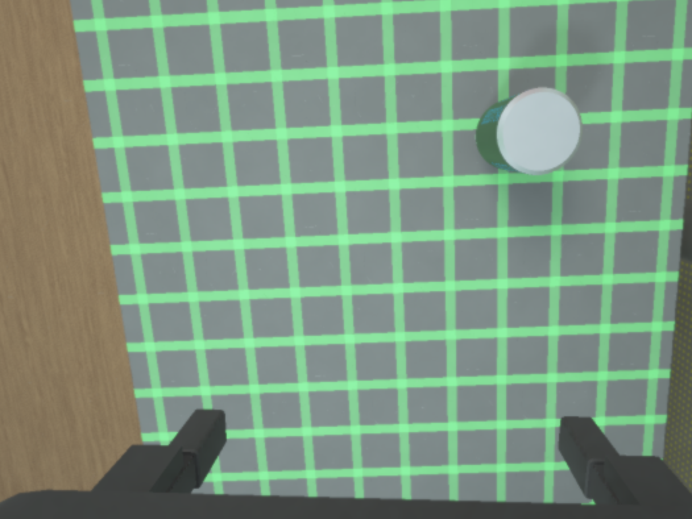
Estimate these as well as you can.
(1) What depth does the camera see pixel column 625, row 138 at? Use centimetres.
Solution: 51.1 centimetres.
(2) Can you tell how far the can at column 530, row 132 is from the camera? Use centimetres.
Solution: 41.3 centimetres.
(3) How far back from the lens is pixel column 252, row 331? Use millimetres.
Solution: 592 millimetres.
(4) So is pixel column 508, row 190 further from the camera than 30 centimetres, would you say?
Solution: Yep.
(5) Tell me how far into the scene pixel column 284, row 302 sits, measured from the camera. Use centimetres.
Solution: 58.1 centimetres.
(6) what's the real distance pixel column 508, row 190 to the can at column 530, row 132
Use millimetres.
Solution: 126 millimetres.
